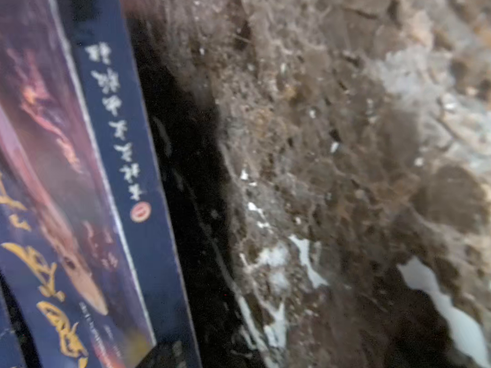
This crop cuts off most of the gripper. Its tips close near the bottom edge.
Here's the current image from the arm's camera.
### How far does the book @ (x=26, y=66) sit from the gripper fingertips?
0.098 m

